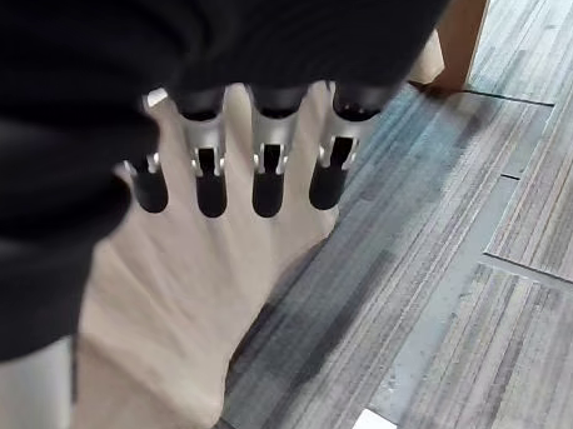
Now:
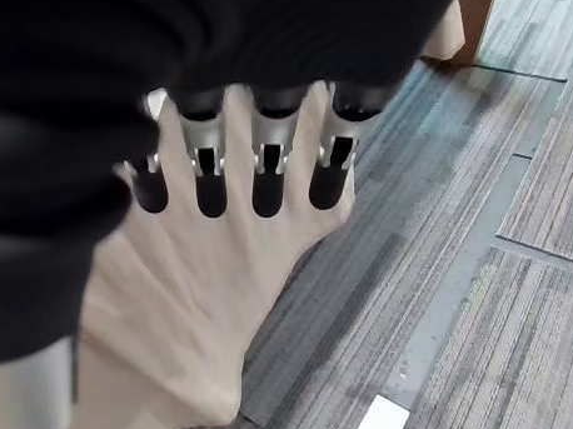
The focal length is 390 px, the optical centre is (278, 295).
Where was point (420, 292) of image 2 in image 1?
[409, 307]
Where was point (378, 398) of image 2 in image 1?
[366, 412]
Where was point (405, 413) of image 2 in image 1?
[393, 427]
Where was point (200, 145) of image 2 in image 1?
on the gripper
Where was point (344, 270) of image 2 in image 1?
[336, 286]
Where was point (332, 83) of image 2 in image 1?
on the gripper
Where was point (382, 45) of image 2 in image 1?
on the gripper
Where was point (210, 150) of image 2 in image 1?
on the gripper
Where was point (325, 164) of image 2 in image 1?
on the gripper
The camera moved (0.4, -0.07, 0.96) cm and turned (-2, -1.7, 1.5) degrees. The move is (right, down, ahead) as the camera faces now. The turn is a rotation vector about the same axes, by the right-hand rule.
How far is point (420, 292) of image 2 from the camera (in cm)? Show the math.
Same point in image 1: (409, 307)
Lens distortion: small
With the camera's turn undone = (409, 307) rotated by (2, 1.7, -1.5) degrees = (422, 290)
Disparity in x = 422 - 420 = 2 px, too small to triangulate
Estimated depth ≈ 23.2 cm
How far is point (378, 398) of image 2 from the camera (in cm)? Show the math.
Same point in image 1: (366, 412)
Lens distortion: small
With the camera's turn undone = (366, 412) rotated by (2, 1.7, -1.5) degrees = (380, 396)
Disparity in x = 380 - 378 = 2 px, too small to triangulate
Estimated depth ≈ 28.1 cm
